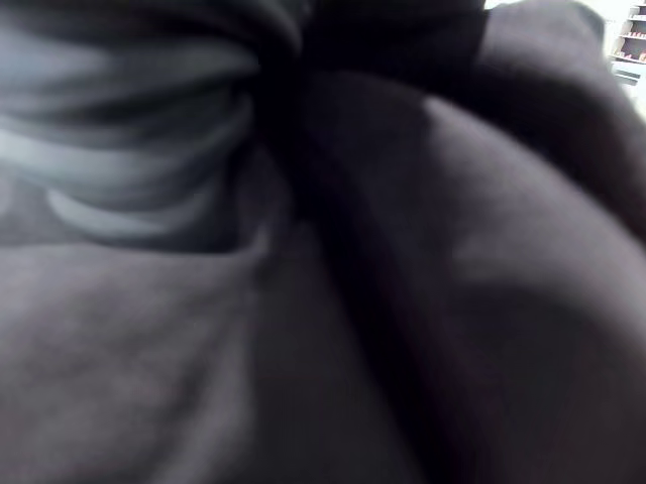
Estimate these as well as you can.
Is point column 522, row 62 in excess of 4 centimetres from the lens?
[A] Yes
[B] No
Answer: A
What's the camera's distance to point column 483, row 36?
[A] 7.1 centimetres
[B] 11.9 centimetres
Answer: A
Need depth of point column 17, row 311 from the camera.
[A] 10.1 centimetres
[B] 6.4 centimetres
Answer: B
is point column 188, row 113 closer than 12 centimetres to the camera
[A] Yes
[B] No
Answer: A
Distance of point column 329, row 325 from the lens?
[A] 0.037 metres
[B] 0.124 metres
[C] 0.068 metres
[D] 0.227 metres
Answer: C
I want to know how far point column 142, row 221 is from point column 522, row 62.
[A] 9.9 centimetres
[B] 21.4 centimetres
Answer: A
